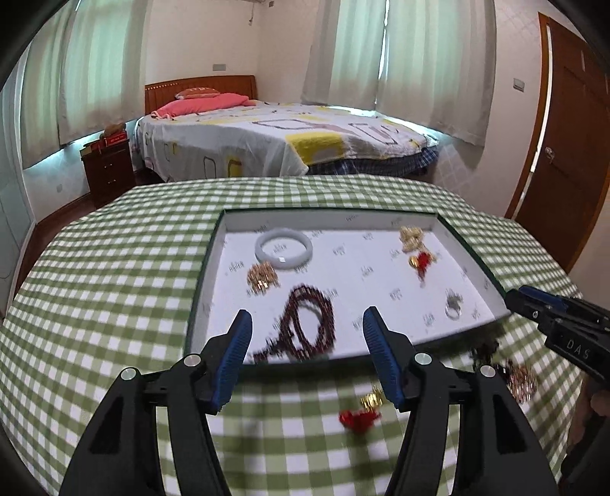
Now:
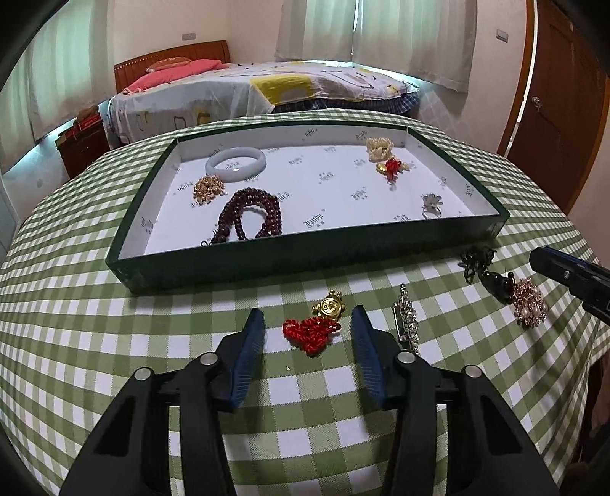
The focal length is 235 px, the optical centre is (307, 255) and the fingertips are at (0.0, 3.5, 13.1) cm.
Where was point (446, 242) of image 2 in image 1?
[462, 338]
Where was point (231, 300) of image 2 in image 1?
[296, 392]
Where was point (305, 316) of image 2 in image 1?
[356, 408]
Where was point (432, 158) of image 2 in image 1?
[456, 248]
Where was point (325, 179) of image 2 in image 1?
[366, 274]
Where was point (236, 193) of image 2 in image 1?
[293, 291]
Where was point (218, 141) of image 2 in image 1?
[265, 218]
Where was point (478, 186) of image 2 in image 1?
[494, 281]
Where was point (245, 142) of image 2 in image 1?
[291, 223]
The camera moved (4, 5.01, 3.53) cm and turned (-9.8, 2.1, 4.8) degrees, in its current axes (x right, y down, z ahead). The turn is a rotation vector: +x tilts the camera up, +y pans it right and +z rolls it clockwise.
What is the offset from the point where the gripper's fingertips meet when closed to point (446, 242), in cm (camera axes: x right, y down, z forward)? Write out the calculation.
In image 1: (462, 338)
Lens distortion: too large to triangulate
Depth: about 16.7 cm
Right of the camera: about 11.3 cm
Down from the camera: about -1.1 cm
From the fingertips = (right, down, depth) - fingertips = (11.3, -1.1, 16.7) - (0.0, 3.5, 13.1) = (11.3, -4.6, 3.6) cm
Would the fingertips close on that exact spot? no
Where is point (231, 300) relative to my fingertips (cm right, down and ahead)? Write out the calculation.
In image 1: (296, 392)
Lens distortion: noticeable, but triangulation still works here
Corrected for the turn = (296, 392) rotated by (9.8, -2.1, -4.8) degrees = (298, 344)
Shift in x = 298 - 231 = 67 px
Pixels from centre = 298 - 307 = -9 px
Depth = (focal length * move right - pixels from centre * move ahead) / shift = (235 * 4 - (-9) * 3.53) / 67 = (940 - (-31.77)) / 67 = 971.77 / 67 = 14.5 cm
Right of the camera: about -4.9 cm
Down from the camera: about 2.9 cm
From the fingertips = (right, down, depth) - fingertips = (-4.9, 2.9, 14.5) - (0.0, 3.5, 13.1) = (-4.9, -0.6, 1.4) cm
Would the fingertips close on that exact spot? no
